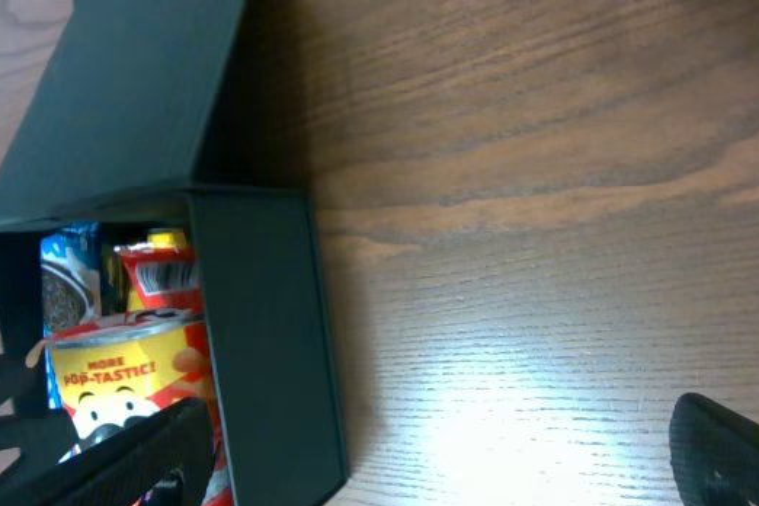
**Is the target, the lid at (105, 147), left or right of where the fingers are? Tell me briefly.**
Left, no doubt.

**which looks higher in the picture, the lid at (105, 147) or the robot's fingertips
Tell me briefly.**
In the picture, the lid at (105, 147) appears higher than the robot's fingertips.

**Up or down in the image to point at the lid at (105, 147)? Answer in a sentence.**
The gripper should go up.

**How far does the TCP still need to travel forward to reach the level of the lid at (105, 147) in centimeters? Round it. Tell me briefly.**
About 18 cm along the axis.

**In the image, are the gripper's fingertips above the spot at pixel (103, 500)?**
Yes.

